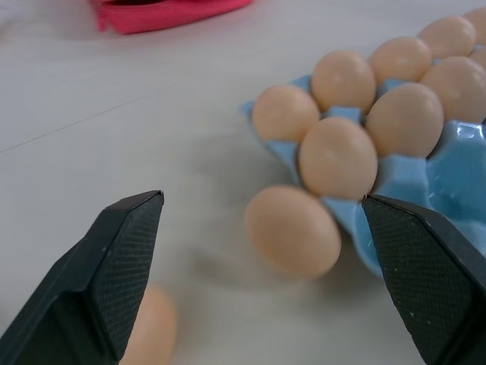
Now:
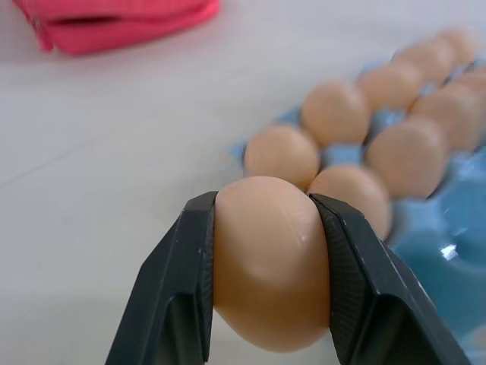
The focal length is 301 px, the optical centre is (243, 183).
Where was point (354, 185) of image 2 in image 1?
[340, 132]
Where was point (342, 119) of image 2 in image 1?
[347, 84]
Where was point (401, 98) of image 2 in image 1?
[412, 69]
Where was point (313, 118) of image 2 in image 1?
[321, 83]
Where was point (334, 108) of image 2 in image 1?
[340, 74]
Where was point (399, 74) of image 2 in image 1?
[412, 47]
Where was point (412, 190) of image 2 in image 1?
[405, 148]
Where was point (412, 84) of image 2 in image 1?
[425, 57]
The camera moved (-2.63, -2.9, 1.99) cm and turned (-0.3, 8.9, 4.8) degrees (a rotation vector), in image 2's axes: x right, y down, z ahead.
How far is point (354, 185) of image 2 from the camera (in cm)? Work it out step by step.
In image 1: (340, 132)
Lens distortion: small
Without the rotation = (340, 132) rotated by (0.3, -8.9, -4.8) degrees = (286, 126)
Parallax in x = 286 - 354 = -68 px
Pixels from centre = 286 - 243 = 43 px
Depth = (focal length · move right - pixels from centre · move ahead) / parallax = (301 · (-2.63) - 43 · 1.99) / (-68) = (-791.63 - 85.57) / (-68) = -877.2 / (-68) = 12.9 cm
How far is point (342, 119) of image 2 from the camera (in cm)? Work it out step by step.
In image 1: (347, 84)
Lens distortion: small
Without the rotation = (347, 84) rotated by (0.3, -8.9, -4.8) degrees = (289, 80)
Parallax in x = 289 - 342 = -53 px
Pixels from centre = 289 - 243 = 46 px
Depth = (focal length · move right - pixels from centre · move ahead) / parallax = (301 · (-2.63) - 46 · 1.99) / (-53) = (-791.63 - 91.54) / (-53) = -883.17 / (-53) = 16.7 cm
